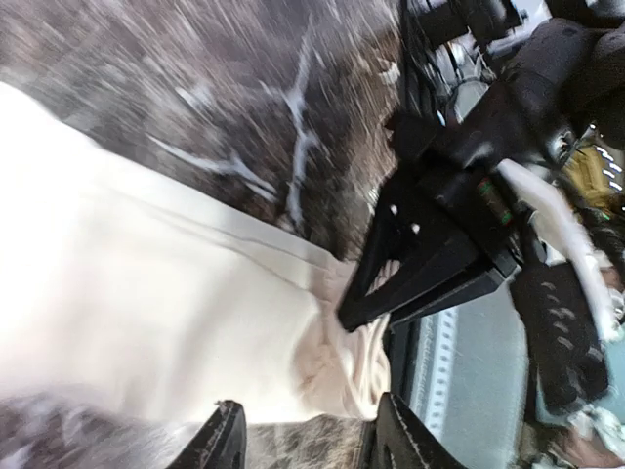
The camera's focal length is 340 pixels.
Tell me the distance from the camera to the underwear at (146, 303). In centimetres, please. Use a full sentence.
In camera coordinates, the underwear at (146, 303) has a depth of 12.5 centimeters.
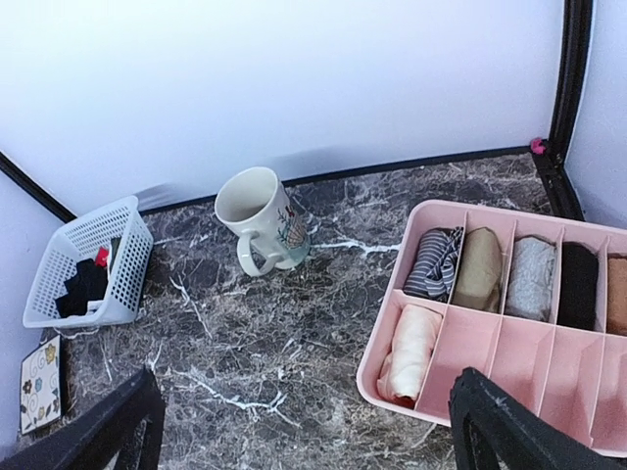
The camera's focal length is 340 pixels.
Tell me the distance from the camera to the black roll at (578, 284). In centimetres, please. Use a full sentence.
In camera coordinates, the black roll at (578, 284) has a depth of 27.9 centimeters.
